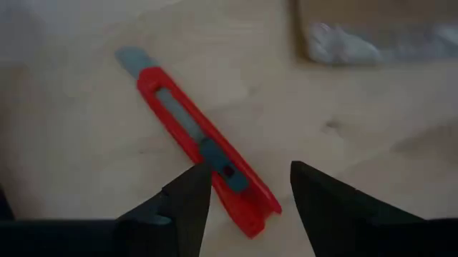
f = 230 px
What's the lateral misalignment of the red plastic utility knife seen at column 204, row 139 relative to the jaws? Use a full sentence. The lateral shift required before the jaws line up with the red plastic utility knife seen at column 204, row 139 is 3.0 centimeters to the left.
